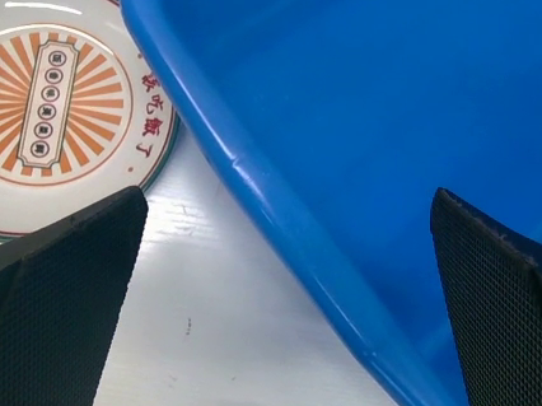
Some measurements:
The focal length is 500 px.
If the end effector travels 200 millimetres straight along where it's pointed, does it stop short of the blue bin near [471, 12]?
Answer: yes
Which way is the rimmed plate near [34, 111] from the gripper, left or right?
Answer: left
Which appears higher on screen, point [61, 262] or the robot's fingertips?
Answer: the robot's fingertips
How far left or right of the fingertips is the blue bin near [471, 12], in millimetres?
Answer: right by 164 millimetres
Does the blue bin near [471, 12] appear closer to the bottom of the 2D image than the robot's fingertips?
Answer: no
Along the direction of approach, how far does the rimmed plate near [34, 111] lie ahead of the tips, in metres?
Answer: 0.162 metres
